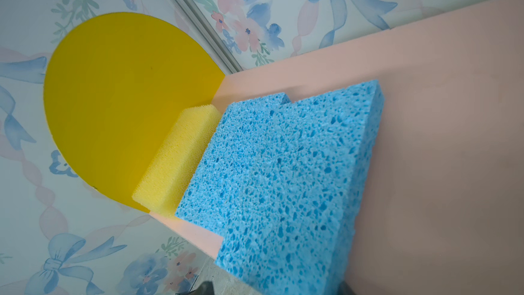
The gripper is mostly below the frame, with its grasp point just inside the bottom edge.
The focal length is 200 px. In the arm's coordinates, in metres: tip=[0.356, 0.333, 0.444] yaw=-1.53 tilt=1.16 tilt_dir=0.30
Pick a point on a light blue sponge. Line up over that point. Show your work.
Light blue sponge: at (274, 191)
Spot straight below the gripper: (277, 294)
Error right in the image: about 0.001 m
Error up in the image: about 0.053 m
Image right, in the arm's axes = (cos(yaw), sin(yaw)) = (cos(-1.53), sin(-1.53)) = (0.041, -0.999)
Image up, in the arm's axes = (-sin(yaw), cos(yaw)) = (0.999, 0.041)
Move = error right * image right + error up * image up = 0.001 * (0.041, -0.999) + 0.053 * (0.999, 0.041) = (0.053, 0.001) m
Goal = tip + move = (0.356, 0.333) + (0.053, 0.001) = (0.409, 0.334) m
Distance to move = sqrt(0.053^2 + 0.001^2) = 0.053 m
Lined up already (within 0.02 m)? 0.053 >= 0.02, so no
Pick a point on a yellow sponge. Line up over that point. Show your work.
Yellow sponge: at (165, 181)
Spot straight below the gripper: (277, 294)
Error right in the image: about -0.112 m
Error up in the image: about 0.095 m
Image right, in the arm's axes = (cos(yaw), sin(yaw)) = (cos(-1.53), sin(-1.53)) = (0.041, -0.999)
Image up, in the arm's axes = (-sin(yaw), cos(yaw)) = (0.999, 0.041)
Move = error right * image right + error up * image up = -0.112 * (0.041, -0.999) + 0.095 * (0.999, 0.041) = (0.090, 0.116) m
Goal = tip + move = (0.356, 0.333) + (0.090, 0.116) = (0.446, 0.449) m
Distance to move = sqrt(0.090^2 + 0.116^2) = 0.147 m
Lined up already (within 0.02 m)? 0.147 >= 0.02, so no
